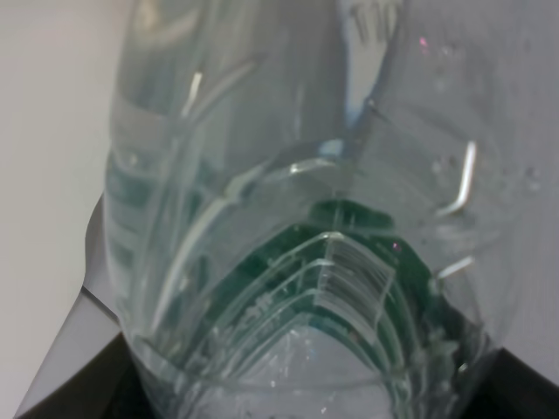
1. Does point column 53, row 13 fall at a range of less than 30 centimetres from the camera? Write 1 for yes and 0 for no.
1
2. If I'm looking through this camera, how far away is point column 44, row 321? Round it. Don't use digits.
Twenty-eight centimetres.
3. Say the depth of point column 34, row 85. Round it. Don't use digits.
Twenty centimetres.
4. What's the depth of point column 39, row 141 in this frame? Round it. Don't use digits.
Twenty-one centimetres.
